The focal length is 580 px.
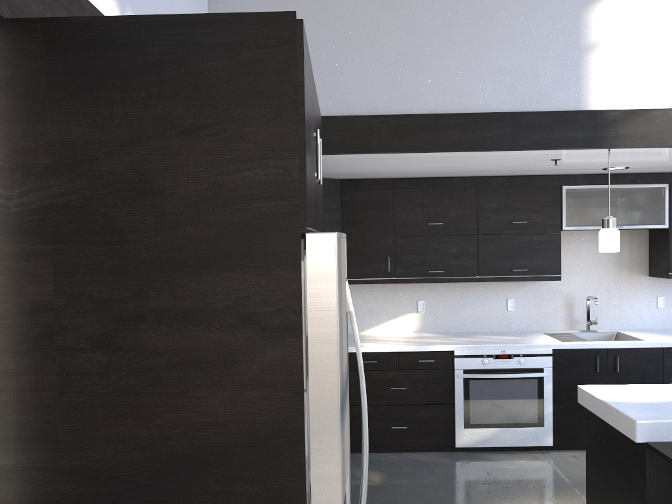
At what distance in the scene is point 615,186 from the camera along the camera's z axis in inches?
196

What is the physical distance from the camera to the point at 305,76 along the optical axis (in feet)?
3.75

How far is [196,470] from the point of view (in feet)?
3.73

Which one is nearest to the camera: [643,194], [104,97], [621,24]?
[104,97]

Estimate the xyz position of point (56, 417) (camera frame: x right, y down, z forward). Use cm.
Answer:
(-55, 31, 114)

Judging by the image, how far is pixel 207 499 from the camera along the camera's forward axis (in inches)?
44.9

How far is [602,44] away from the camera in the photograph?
2.99 metres

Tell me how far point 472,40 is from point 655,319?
3.66m

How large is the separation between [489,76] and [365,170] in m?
1.60

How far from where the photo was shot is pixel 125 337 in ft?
3.71

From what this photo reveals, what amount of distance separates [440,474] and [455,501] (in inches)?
18.2

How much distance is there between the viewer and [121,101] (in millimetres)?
1116

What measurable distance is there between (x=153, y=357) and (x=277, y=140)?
19.1 inches

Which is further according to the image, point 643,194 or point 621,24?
point 643,194

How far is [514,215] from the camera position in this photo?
501cm

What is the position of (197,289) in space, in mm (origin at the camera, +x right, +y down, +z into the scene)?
(-268, 54, 1125)

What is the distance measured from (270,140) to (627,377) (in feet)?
14.8

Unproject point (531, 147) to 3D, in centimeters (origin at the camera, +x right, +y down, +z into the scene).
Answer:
(100, -58, 298)

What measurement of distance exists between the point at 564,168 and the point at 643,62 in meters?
1.66

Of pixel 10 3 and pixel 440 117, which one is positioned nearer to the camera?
pixel 10 3

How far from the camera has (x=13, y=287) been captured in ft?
3.71

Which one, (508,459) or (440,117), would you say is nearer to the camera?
(440,117)

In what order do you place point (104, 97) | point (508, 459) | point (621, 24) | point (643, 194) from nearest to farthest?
point (104, 97), point (621, 24), point (508, 459), point (643, 194)
